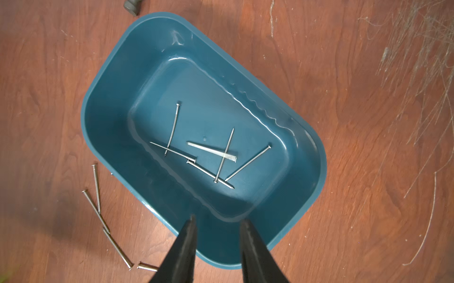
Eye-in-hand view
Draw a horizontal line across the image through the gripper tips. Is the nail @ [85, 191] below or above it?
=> Above.
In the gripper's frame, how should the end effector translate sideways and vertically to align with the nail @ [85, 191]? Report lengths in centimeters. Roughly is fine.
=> Left: 21 centimeters; down: 9 centimeters.
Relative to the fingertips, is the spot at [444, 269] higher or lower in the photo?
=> Lower.
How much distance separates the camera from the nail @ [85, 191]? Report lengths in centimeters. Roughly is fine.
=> Around 25 centimeters.
